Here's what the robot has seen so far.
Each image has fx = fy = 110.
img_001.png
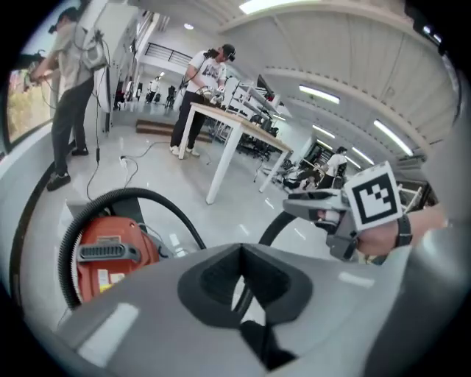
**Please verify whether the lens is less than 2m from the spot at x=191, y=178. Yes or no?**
Yes

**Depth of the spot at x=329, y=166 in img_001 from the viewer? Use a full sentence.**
The z-distance from the camera to the spot at x=329, y=166 in img_001 is 2.51m.

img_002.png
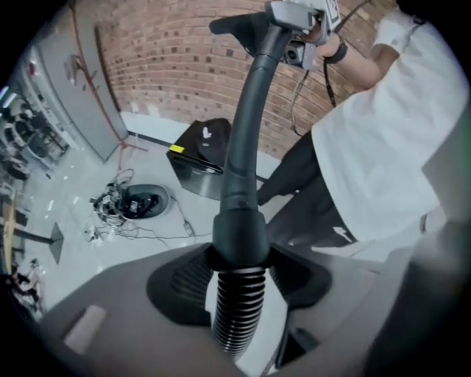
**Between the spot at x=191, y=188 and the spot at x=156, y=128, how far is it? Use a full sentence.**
The vector from the spot at x=156, y=128 to the spot at x=191, y=188 has a length of 0.82m.

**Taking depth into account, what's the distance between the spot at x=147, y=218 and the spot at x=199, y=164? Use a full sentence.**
The spot at x=199, y=164 lies at a distance from the spot at x=147, y=218 of about 0.68m.

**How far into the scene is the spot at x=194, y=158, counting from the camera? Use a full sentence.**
The photo places the spot at x=194, y=158 at a depth of 0.58m.

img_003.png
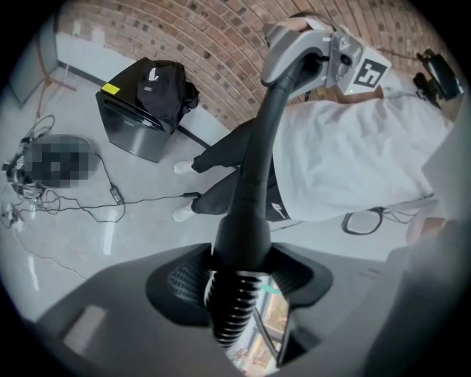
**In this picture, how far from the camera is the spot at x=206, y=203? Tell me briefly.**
From the lens, the spot at x=206, y=203 is about 0.64m away.

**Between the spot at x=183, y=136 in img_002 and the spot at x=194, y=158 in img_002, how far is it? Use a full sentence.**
The distance from the spot at x=194, y=158 in img_002 to the spot at x=183, y=136 in img_002 is 0.21m.

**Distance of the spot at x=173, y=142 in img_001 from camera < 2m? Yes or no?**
Yes

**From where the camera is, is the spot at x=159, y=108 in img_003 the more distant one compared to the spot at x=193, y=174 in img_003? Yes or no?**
No

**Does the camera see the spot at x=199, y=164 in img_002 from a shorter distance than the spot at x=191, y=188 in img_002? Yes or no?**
Yes

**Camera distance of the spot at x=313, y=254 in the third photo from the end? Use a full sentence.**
The camera sees the spot at x=313, y=254 in the third photo from the end at a depth of 0.98m.

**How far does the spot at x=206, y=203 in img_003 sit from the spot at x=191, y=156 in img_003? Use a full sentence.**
Between the spot at x=191, y=156 in img_003 and the spot at x=206, y=203 in img_003, the distance is 0.58m.

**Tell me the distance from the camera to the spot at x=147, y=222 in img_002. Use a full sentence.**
Seen from the camera, the spot at x=147, y=222 in img_002 lies at a depth of 0.77m.

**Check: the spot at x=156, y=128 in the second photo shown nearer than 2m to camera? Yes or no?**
Yes

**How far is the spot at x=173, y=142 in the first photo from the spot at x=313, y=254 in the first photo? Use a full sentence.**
From the spot at x=173, y=142 in the first photo to the spot at x=313, y=254 in the first photo it is 2.28m.

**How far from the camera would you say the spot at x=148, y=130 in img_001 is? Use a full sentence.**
The z-distance from the camera to the spot at x=148, y=130 in img_001 is 1.65m.

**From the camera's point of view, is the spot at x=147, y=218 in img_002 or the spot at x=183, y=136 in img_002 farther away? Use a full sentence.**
Looking at the spot at x=183, y=136 in img_002 and the spot at x=147, y=218 in img_002, the one further back is the spot at x=147, y=218 in img_002.

